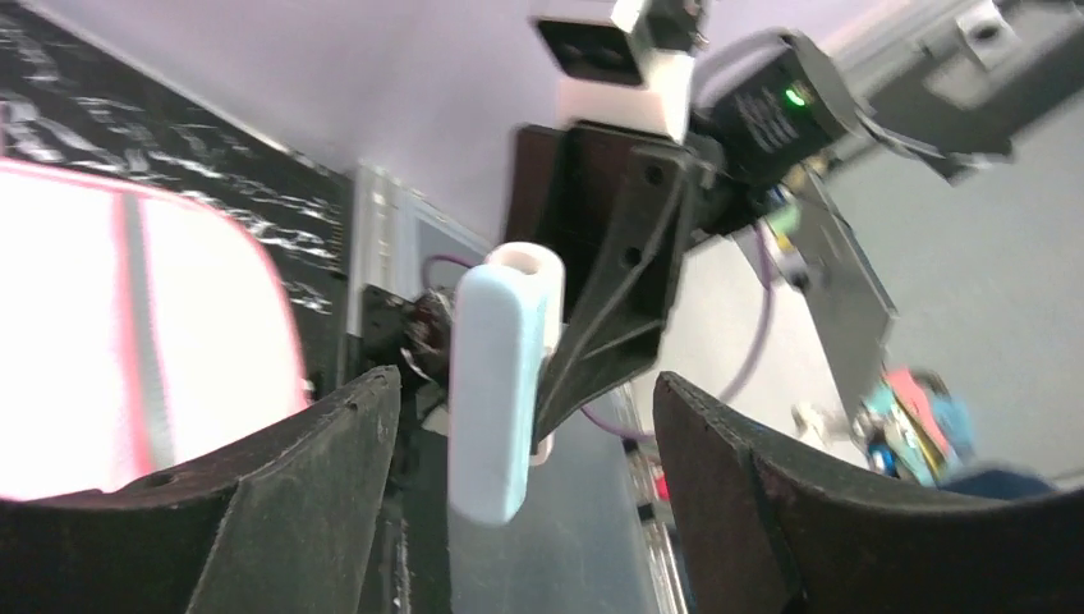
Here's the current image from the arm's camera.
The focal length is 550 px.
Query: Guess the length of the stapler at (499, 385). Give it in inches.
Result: It's about 4.2 in long.
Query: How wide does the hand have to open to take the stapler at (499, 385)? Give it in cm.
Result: I'd say 3.1 cm.
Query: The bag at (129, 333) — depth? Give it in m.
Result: About 0.207 m.
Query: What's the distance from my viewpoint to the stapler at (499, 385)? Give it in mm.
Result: 189 mm, roughly.
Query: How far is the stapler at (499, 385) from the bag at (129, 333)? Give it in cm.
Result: 14.4 cm or so.
